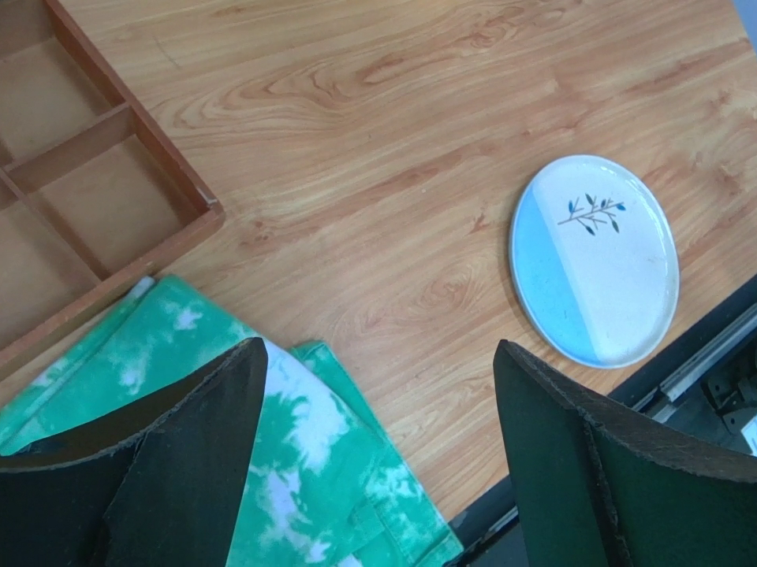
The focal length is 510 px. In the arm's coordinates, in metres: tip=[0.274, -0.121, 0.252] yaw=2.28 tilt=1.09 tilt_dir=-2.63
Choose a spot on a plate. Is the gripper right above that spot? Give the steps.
Plate: at (593, 246)
Where the gripper would land: (263, 370)
Error right in the image ≈ 0.311 m
Error up in the image ≈ 0.123 m
Image right, in the arm's axes = (cos(yaw), sin(yaw)) = (cos(2.28), sin(2.28)) = (-0.651, 0.759)
Image up, in the arm's axes = (-sin(yaw), cos(yaw)) = (-0.759, -0.651)
Move = error right × image right + error up × image up = 0.311 × (-0.651, 0.759) + 0.123 × (-0.759, -0.651) = (-0.296, 0.156) m
Target = tip + move = (0.274, -0.121) + (-0.296, 0.156) = (-0.022, 0.035) m
Distance to move = √((-0.296)² + 0.156²) = 0.335 m
Lined up (within 0.02 m)? 0.335 ≥ 0.02, so no
